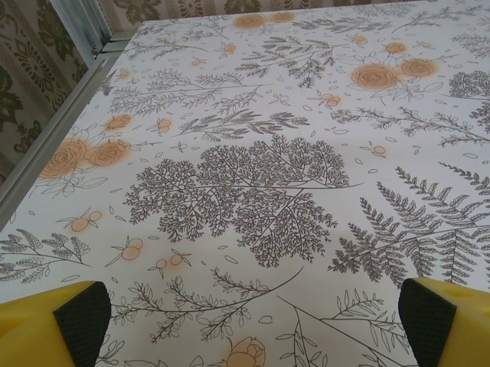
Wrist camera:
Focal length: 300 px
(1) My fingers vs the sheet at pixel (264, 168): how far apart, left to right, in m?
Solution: 0.010 m right.
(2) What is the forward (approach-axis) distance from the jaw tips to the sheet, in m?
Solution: 0.131 m.
